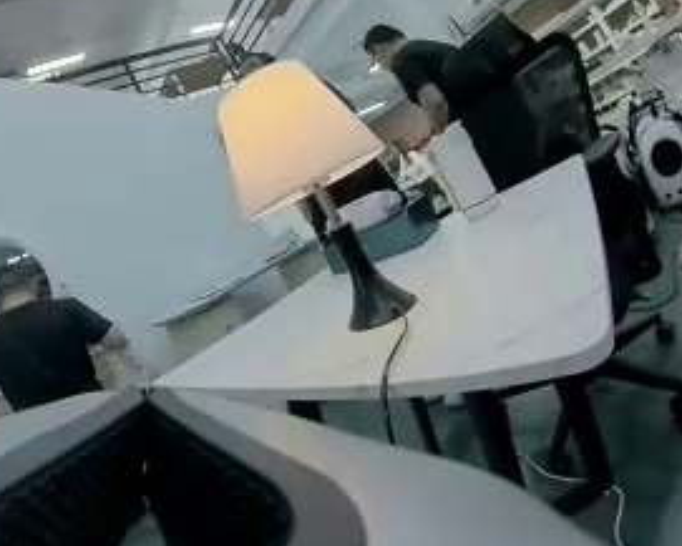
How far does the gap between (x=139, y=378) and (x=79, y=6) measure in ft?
16.863

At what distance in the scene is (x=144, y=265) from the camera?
210.9 cm

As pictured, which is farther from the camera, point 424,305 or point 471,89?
point 471,89

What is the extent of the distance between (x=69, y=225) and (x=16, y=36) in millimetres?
4190

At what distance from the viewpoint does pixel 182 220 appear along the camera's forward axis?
2.327 meters

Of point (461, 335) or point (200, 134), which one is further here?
point (200, 134)

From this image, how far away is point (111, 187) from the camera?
204.3cm

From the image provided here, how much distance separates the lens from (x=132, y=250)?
6.802 feet

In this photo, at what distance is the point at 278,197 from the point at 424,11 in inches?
127.41

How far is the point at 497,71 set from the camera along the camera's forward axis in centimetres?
123.2

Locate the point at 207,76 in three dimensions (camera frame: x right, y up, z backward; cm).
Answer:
(-147.3, 241.4, -410.4)

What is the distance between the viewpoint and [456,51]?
131.7 centimetres

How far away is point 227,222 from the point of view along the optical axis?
254.9 cm

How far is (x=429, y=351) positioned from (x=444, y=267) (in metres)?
0.260

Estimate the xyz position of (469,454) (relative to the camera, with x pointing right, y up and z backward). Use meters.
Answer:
(0.442, -0.576, -1.306)

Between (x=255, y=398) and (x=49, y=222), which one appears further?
(x=49, y=222)

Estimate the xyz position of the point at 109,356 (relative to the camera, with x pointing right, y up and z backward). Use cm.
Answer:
(-100.1, -42.2, -151.6)

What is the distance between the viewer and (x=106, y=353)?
148.7 cm

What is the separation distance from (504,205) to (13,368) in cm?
155.6

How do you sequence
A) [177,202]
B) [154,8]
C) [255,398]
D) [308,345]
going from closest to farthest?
[255,398] < [308,345] < [177,202] < [154,8]

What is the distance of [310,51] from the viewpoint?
145.90 inches

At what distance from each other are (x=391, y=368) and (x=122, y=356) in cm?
158.1

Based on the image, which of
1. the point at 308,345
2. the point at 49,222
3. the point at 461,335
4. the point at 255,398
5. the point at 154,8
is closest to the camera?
the point at 461,335
